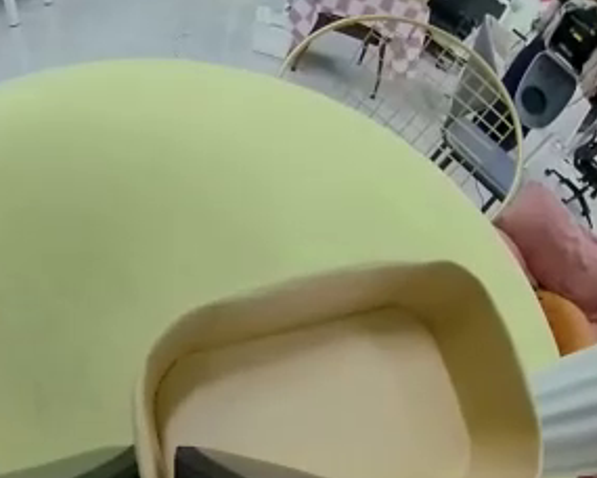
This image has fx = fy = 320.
**I'd like the distance from the camera to the spot at pixel <122, 103>.**
20.7cm

**From the camera's point of view, which is nearer: the spot at pixel <202, 151> or the spot at pixel <315, 55>?**
the spot at pixel <202, 151>

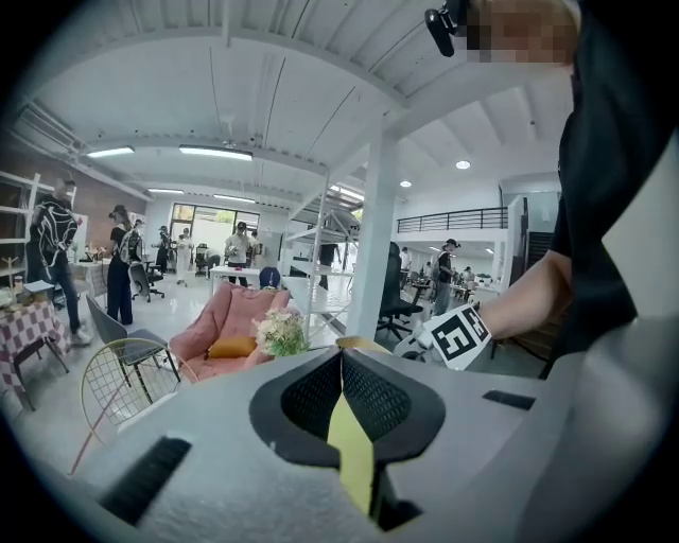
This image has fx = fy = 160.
**I'd like the distance from the camera to the spot at pixel <400, 127>.**
132.8cm

**From the camera's point of view, which is nearer: the spot at pixel <255, 222> or the spot at pixel <379, 223>?**
the spot at pixel <379, 223>

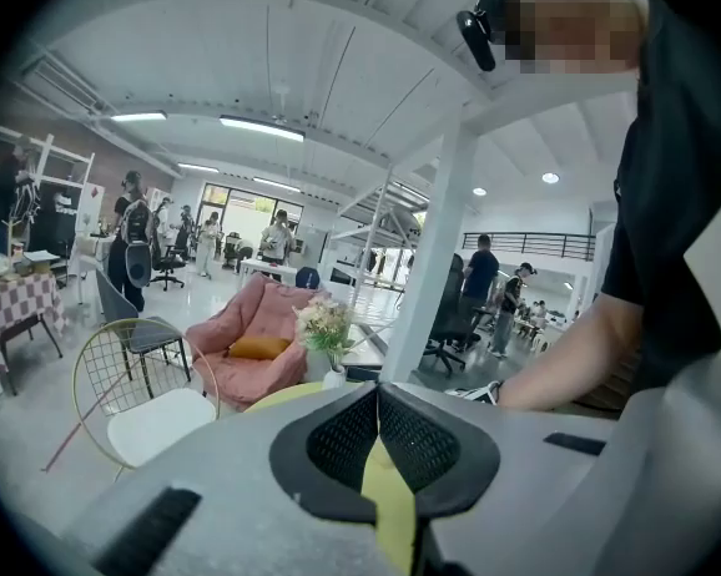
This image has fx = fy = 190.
**I'd like the distance from the camera to the spot at pixel <478, 321>.**
157.8cm

**From the camera's point of view, which is nearer: the spot at pixel <485, 207> or the spot at pixel <438, 369>?**
the spot at pixel <438, 369>

